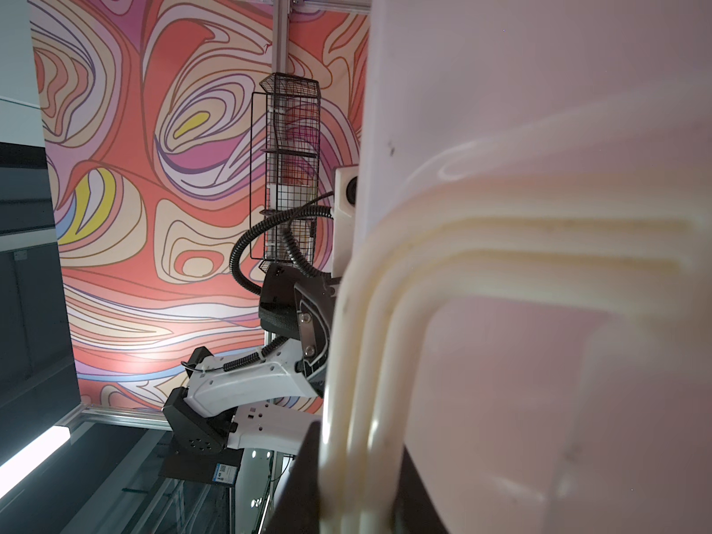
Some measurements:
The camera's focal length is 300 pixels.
Q: If I'm looking through this camera, how far away is pixel (327,434) (millimetres)? Just the number.
A: 70
Q: Which is the closer of the two, pixel (236,371) or pixel (345,68)?
A: pixel (236,371)
Q: Quick one: depth of pixel (345,426) (millimetres)? Just the number.
A: 69
Q: At what distance from the camera does pixel (153,228) appear (millimetres)? Just the number.
A: 745
Q: How far from the camera would you say pixel (135,22) is (millimetres)? Just the number.
A: 653
Q: In this photo, does pixel (58,67) lie less than 2000 millimeters from the point the shot was taken from? Return a boolean.
A: true
Q: distance pixel (236,371) and pixel (327,434)
Answer in millimetres. Just the number.
A: 352
